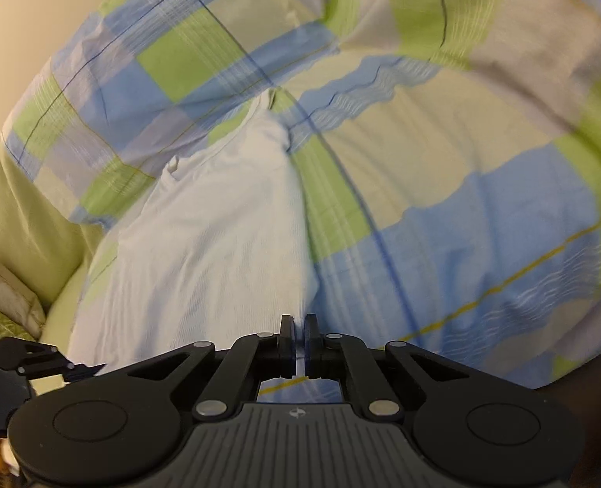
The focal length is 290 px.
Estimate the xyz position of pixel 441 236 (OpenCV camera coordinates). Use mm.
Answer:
(81, -5, 155)

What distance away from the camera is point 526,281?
0.420 feet

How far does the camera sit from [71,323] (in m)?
0.505

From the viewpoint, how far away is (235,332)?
17.8 centimetres

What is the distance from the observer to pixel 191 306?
228 millimetres

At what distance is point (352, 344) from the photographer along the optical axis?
0.305ft

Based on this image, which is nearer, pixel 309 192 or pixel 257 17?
pixel 309 192

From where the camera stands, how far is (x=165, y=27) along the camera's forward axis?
0.401 m

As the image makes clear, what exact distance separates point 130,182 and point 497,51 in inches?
26.25

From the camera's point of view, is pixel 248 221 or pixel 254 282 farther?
pixel 248 221

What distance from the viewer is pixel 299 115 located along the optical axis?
13.41 inches

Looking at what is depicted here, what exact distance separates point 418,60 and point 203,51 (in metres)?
0.403

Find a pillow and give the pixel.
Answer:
[12, 297]

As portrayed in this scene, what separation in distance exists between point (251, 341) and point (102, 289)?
1.429 feet

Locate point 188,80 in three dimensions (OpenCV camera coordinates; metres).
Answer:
(-0.216, -0.321, 0.472)

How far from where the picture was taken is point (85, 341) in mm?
338

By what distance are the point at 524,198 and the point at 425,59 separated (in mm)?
219

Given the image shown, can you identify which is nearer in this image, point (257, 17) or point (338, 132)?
point (338, 132)
